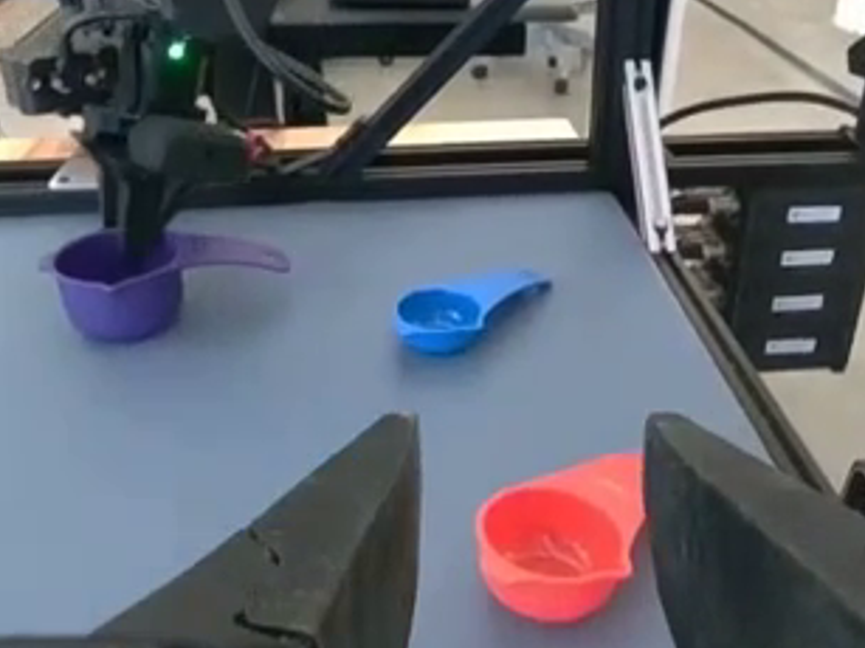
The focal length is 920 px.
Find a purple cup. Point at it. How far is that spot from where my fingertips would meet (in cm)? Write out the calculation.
Where the fingertips would meet: at (535, 453), depth ≈ 11.0 cm
Purple cup: at (119, 288), depth ≈ 53.2 cm
Ahead = object depth - fingertip depth = 53.2 - 11.0 = 42.2 cm
Right of the fingertips ≈ -20.3 cm
Down from the fingertips ≈ -2.2 cm
Straight-line distance = √(ahead² + right² + down²) = √(42.2² + (-20.3)² + (-2.2)²) = 46.9 cm
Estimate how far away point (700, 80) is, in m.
3.621
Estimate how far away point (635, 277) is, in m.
0.636
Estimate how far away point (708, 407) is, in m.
0.503
